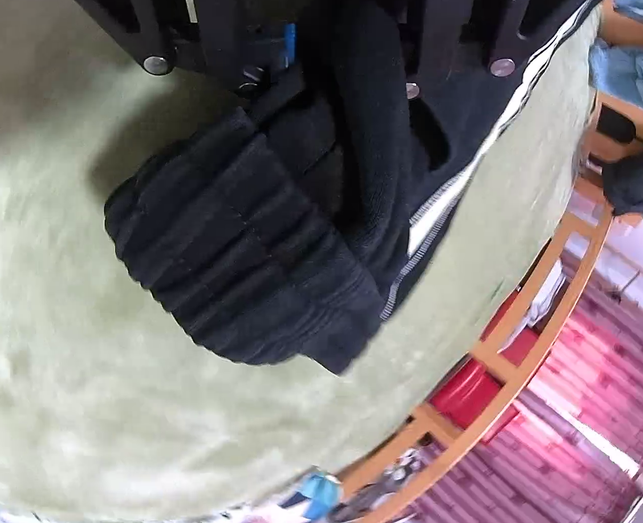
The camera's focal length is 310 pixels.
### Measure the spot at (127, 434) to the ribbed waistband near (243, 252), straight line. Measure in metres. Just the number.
0.228

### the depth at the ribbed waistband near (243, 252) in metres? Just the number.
0.085

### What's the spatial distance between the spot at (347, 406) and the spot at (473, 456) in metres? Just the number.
1.984

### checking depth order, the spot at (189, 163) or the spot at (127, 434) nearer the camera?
spot at (189, 163)

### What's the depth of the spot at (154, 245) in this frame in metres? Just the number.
0.081

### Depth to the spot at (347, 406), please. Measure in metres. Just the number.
0.476

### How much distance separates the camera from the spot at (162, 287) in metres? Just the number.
0.089

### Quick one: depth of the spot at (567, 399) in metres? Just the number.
1.579

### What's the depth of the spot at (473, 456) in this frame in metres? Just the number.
1.709

